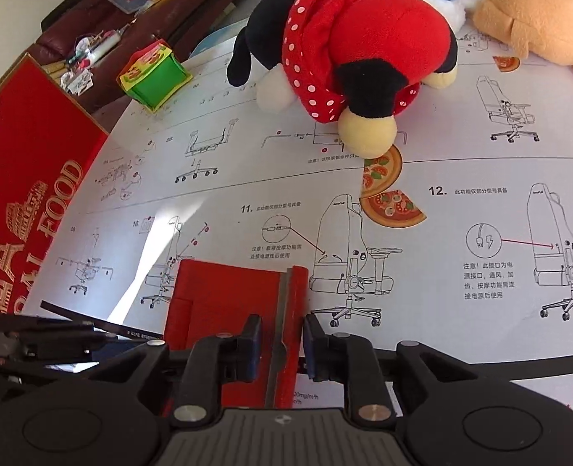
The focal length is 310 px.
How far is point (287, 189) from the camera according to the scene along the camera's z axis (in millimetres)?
225

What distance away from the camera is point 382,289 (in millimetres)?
164

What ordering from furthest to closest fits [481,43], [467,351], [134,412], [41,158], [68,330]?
[41,158] → [481,43] → [68,330] → [467,351] → [134,412]

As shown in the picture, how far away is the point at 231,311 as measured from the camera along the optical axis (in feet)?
0.51

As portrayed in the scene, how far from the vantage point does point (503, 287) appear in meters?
0.14

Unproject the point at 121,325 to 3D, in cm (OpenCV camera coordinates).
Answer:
(-14.3, 7.9, 23.7)

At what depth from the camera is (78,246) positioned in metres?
0.32

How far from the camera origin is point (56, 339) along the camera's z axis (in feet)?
0.45

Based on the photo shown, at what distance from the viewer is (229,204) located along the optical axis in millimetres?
244

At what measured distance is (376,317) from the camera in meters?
0.16

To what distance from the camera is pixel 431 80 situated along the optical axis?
0.20 meters

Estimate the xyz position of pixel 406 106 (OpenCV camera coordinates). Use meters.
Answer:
(0.089, -0.095, 0.210)

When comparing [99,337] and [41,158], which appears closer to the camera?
[99,337]

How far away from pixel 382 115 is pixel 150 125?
328mm

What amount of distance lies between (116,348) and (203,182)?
0.530ft

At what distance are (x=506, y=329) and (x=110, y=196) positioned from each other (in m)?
0.40

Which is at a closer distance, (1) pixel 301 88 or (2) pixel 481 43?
(1) pixel 301 88

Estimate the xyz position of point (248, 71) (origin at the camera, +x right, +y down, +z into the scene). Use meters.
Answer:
(-0.032, -0.139, 0.244)

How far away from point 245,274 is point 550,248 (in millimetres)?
172

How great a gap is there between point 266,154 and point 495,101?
191 millimetres

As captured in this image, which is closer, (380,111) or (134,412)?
(134,412)

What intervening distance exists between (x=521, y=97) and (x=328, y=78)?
0.518ft

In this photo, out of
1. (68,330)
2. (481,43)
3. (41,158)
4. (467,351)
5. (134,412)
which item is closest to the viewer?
(134,412)
